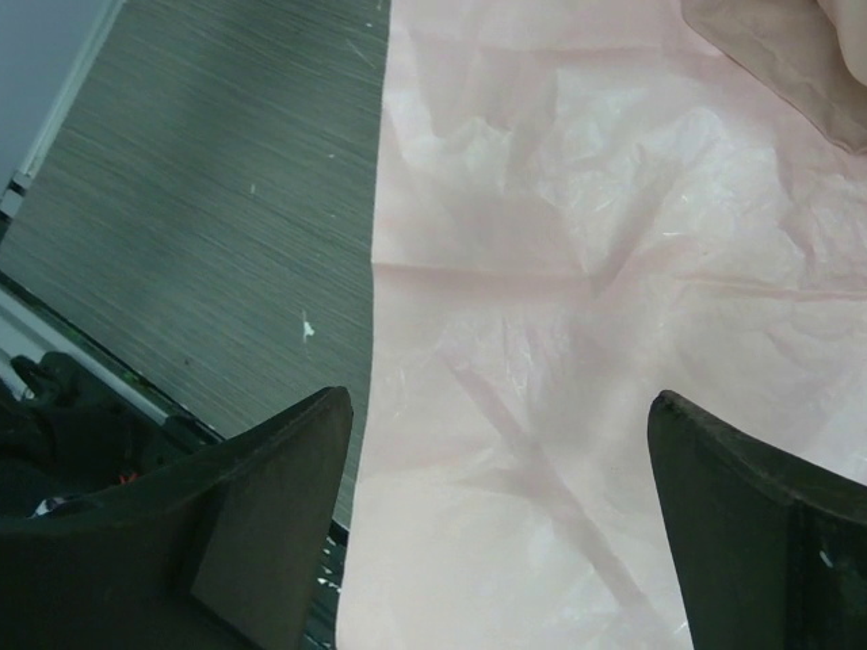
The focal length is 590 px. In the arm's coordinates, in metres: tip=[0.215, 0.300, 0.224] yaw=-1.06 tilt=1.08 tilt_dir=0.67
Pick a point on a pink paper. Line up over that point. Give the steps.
Pink paper: pixel (638, 244)
Going straight down, the gripper lands at: (602, 423)
Gap right in the picture ≈ 0.026 m
Gap up in the picture ≈ 0.104 m
Picture right, in the arm's axes = (cos(yaw), sin(yaw)) = (cos(-1.06), sin(-1.06)) = (0.489, -0.872)
Picture up, in the arm's axes = (-sin(yaw), cos(yaw)) = (0.872, 0.489)
Move = gap right * picture right + gap up * picture up = 0.026 * (0.489, -0.872) + 0.104 * (0.872, 0.489) = (0.103, 0.028) m
Target = tip + move = (0.215, 0.300) + (0.103, 0.028) = (0.318, 0.328) m
Length of the move = sqrt(0.103^2 + 0.028^2) = 0.107 m
Lined up to begin with (within 0.02 m)? 0.107 >= 0.02, so no
